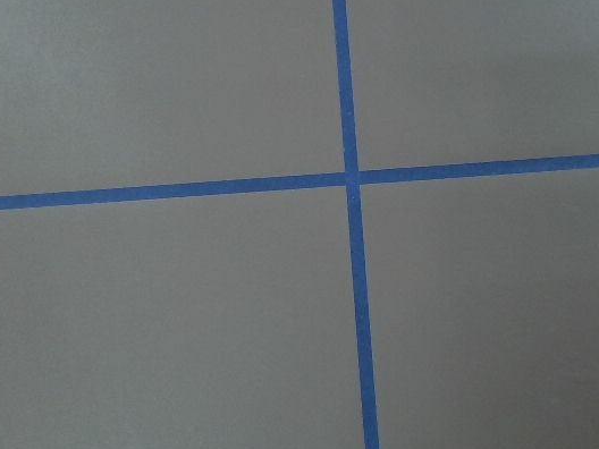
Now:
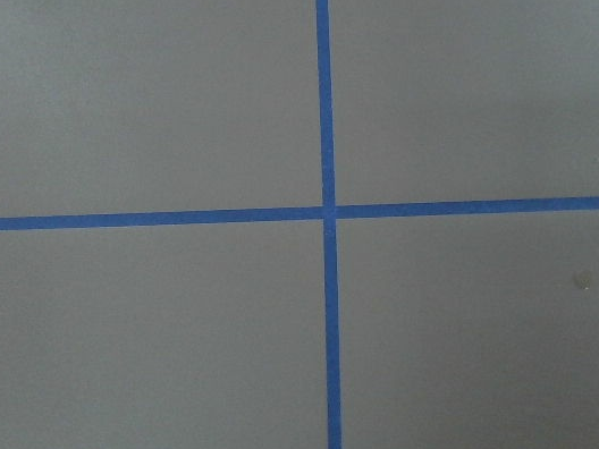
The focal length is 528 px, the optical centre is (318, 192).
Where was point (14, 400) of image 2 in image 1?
[29, 386]
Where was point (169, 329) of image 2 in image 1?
[189, 306]
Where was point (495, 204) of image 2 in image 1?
[528, 163]
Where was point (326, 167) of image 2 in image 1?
[347, 130]
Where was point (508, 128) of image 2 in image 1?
[540, 82]
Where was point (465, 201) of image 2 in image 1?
[496, 160]
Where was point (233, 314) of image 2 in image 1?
[255, 288]
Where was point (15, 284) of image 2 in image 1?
[24, 265]
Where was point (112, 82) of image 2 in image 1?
[116, 48]
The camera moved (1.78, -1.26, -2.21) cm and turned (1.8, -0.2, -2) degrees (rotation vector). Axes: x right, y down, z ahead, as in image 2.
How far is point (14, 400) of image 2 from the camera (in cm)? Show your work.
Match in image 1: (29, 386)
Lens distortion: small
Without the rotation = (29, 386) rotated by (-1.8, 0.2, 2) degrees = (21, 394)
Shift in x = 21 - 14 = 7 px, too small to triangulate
Depth by eye ≈ 39.8 cm
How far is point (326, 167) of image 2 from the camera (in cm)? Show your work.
Match in image 1: (347, 130)
Lens distortion: small
Without the rotation = (347, 130) rotated by (-1.8, 0.2, 2) degrees = (351, 148)
Shift in x = 351 - 326 = 25 px
Pixels from centre = 351 - 318 = 33 px
Depth = (focal length * move right - pixels from centre * move ahead) / shift = (528 * 1.78 - 33 * (-2.21)) / 25 = (939.84 - (-72.93)) / 25 = 1012.77 / 25 = 40.5 cm
